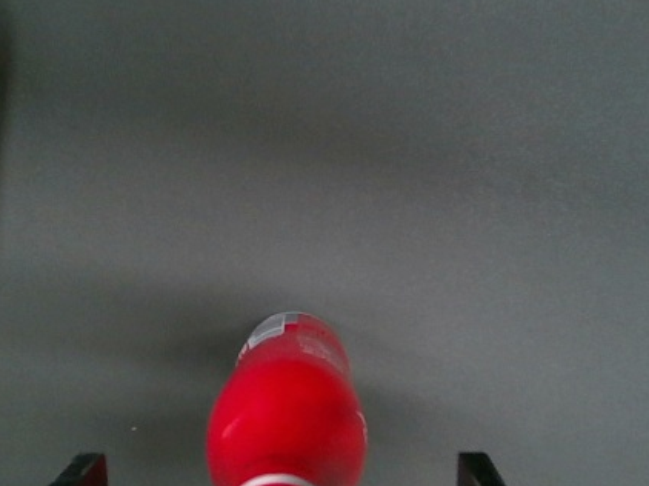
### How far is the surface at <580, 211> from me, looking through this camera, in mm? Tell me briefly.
I'd estimate 295 millimetres.

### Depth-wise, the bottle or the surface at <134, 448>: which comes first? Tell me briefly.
The bottle is in front.

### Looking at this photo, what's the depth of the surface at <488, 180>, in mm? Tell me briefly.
Its depth is about 292 millimetres.

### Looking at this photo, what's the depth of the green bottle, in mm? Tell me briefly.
No green bottle in view, so I can't say.

